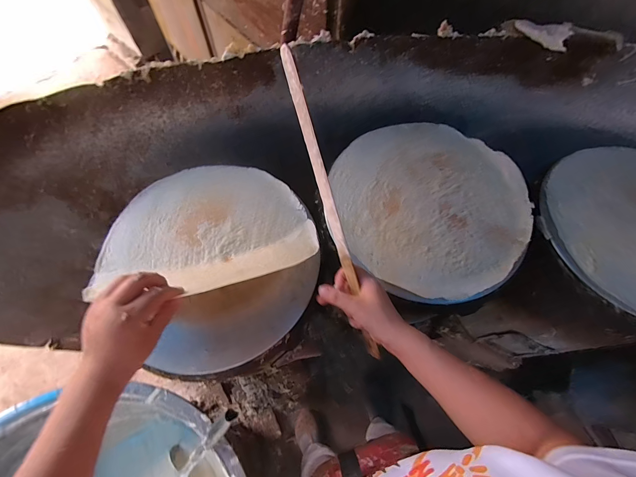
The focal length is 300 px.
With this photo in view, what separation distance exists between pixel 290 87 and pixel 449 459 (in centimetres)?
45.0

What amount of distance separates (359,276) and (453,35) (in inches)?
20.07

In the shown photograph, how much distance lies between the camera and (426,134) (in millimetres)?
634

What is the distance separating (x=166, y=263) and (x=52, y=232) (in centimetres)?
42.8

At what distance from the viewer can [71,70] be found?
1.88m

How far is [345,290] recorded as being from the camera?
456 millimetres

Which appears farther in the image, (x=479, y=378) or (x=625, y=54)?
(x=625, y=54)

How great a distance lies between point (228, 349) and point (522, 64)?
0.81 metres

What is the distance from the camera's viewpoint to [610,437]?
2.611 ft

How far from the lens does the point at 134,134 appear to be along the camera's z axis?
657mm

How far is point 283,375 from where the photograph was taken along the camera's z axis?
0.95 meters

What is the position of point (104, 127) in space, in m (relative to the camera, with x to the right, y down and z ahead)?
(-0.431, -0.225, 0.614)

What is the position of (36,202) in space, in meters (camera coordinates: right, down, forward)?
(-0.605, -0.076, 0.653)

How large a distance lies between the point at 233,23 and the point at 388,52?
2.378 ft

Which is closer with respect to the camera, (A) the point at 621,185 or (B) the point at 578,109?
(A) the point at 621,185

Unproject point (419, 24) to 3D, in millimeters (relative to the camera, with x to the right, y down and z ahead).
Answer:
(370, -781, 1103)

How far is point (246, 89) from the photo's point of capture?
2.101ft

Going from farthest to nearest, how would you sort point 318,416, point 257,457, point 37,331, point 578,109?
point 318,416
point 257,457
point 37,331
point 578,109

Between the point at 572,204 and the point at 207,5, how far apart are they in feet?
4.32

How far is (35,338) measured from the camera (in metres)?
0.78

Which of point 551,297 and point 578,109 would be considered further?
point 578,109

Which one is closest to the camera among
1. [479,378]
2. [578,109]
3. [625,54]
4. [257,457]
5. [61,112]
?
[479,378]

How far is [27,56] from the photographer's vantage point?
186.3 cm
